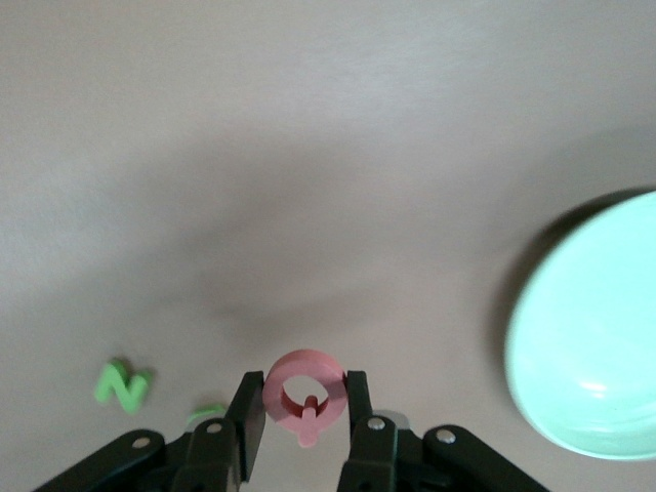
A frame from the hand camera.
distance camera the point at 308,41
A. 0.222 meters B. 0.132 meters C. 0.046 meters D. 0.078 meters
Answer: A.
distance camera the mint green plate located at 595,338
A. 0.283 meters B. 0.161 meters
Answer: A.
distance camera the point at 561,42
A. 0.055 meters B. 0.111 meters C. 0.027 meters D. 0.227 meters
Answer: D.
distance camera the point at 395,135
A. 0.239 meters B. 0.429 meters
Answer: A.
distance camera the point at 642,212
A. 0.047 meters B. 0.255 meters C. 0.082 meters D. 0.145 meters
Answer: B.
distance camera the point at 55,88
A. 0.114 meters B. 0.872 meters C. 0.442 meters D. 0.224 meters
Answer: D.
